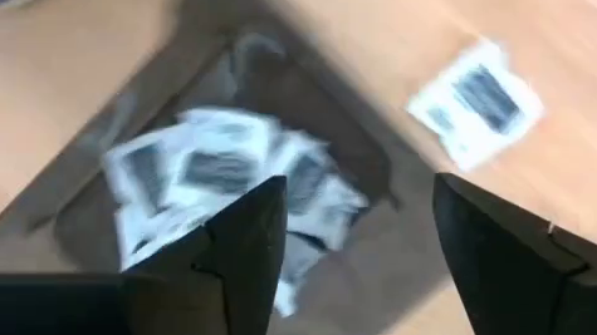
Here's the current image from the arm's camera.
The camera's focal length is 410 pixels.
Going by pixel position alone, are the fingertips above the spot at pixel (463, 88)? no
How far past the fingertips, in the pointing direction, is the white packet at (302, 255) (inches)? 3.6 inches
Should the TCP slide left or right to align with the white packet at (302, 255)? left
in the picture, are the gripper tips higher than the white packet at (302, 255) yes
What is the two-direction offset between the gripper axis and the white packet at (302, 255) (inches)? 0.8 inches to the left, 3.8 inches down
